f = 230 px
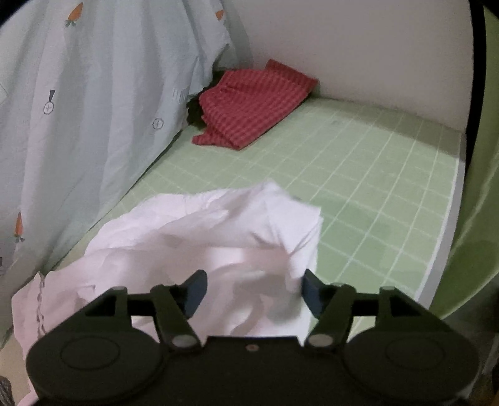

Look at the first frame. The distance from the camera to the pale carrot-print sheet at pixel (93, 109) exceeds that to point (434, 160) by 8.1 cm.
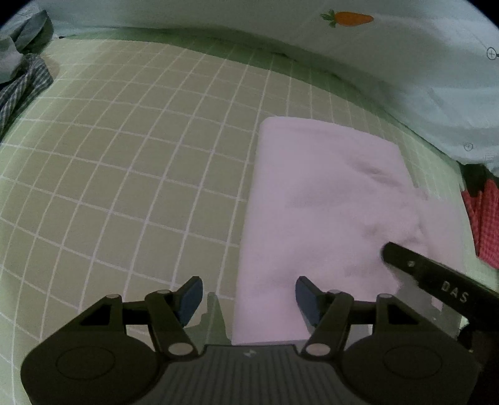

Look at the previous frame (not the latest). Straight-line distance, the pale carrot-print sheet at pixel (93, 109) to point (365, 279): 56.9 cm.
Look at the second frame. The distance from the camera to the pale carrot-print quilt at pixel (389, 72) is 27.9 cm.
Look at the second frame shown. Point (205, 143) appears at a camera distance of 24.5 cm.
